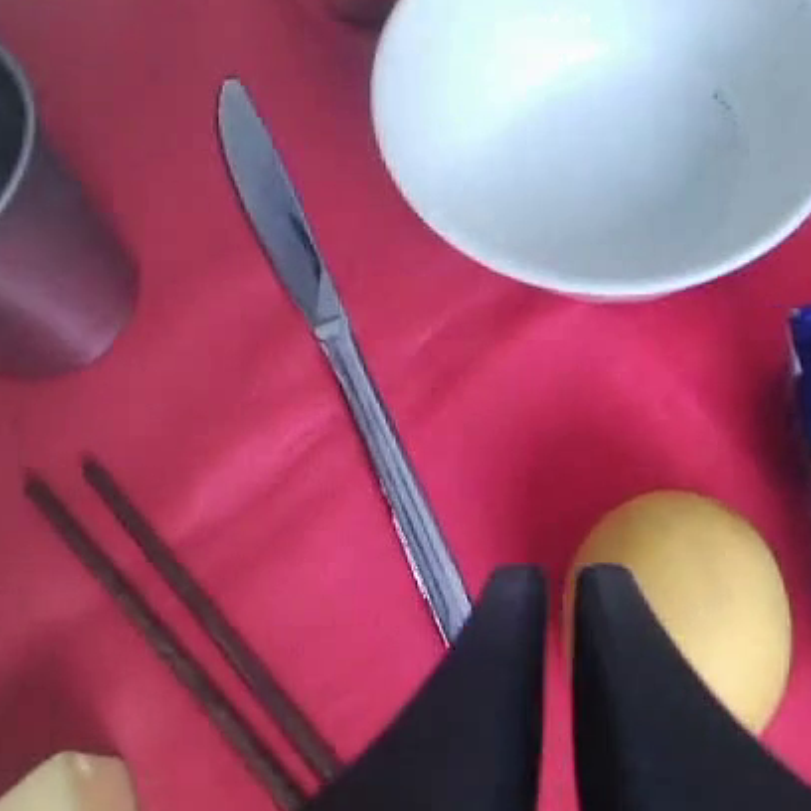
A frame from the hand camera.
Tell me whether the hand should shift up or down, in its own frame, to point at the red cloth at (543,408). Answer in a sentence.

It's down in the gripper's frame.

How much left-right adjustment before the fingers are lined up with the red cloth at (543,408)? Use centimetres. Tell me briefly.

0.3 centimeters to the left, more or less.

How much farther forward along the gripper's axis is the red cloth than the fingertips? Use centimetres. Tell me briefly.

15.8 centimeters ahead.

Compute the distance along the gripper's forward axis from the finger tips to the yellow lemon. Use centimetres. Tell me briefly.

Looks like 8.6 centimeters.

